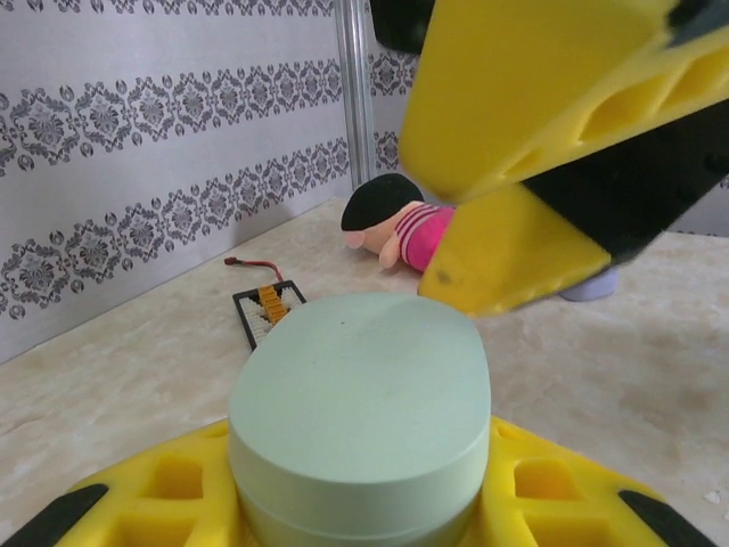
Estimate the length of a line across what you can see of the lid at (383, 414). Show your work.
True size ≈ 3.5 cm
Opposite edges: (229, 414), (489, 414)
Size in the image = 489 - 229 = 260 px
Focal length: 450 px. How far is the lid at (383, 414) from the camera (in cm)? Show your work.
Distance = focal length × true size / size in the image = 450 × 3.5 / 260 = 6.1 cm
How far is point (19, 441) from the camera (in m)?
0.33
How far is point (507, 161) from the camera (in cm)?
6.4
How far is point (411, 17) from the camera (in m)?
0.16
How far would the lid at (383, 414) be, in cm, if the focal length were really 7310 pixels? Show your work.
Distance = focal length × true size / size in the image = 7310 × 3.5 / 260 = 98.4 cm
